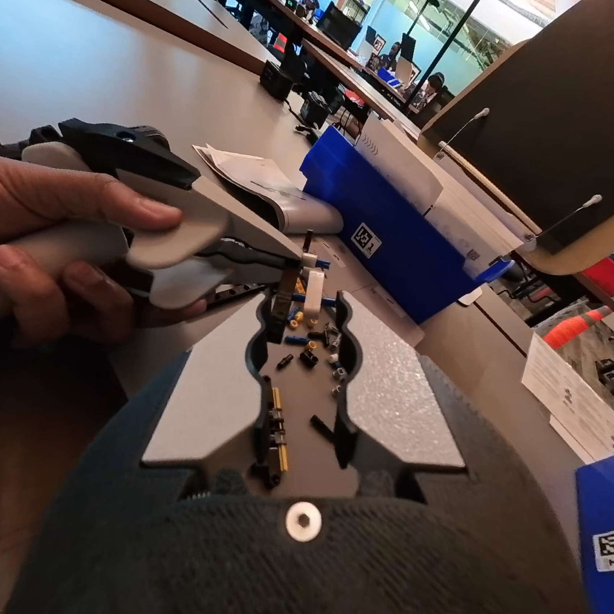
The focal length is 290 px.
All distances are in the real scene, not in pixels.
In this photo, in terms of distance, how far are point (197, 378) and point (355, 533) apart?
55mm

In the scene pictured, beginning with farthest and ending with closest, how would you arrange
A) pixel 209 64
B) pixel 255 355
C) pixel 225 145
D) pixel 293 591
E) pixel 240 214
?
pixel 209 64 → pixel 225 145 → pixel 240 214 → pixel 255 355 → pixel 293 591

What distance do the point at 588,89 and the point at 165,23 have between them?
2.515 feet

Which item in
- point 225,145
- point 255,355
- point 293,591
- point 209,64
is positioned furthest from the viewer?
point 209,64

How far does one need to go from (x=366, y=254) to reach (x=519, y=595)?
0.389 metres

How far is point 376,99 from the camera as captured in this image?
6.418ft

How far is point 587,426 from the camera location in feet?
1.547

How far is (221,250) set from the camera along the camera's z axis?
0.169m

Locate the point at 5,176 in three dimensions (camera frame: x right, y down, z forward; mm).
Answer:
(-117, -51, 115)

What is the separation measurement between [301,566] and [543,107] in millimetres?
630

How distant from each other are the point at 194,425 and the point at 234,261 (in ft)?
0.377

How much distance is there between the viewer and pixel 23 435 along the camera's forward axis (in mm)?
134

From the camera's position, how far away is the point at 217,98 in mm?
537

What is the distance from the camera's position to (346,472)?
0.203 m

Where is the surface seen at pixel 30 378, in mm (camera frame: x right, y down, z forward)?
(-143, 37, 149)

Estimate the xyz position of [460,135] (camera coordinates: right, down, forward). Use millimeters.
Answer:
(248, -278, 489)

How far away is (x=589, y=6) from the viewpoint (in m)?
0.455

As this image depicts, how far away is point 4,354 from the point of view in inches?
5.90

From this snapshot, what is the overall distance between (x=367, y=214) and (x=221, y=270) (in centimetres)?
27.5

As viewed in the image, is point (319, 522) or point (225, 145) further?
point (225, 145)

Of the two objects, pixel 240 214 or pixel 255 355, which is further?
pixel 240 214

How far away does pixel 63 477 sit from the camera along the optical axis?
0.132m

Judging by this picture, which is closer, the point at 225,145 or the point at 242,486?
the point at 242,486
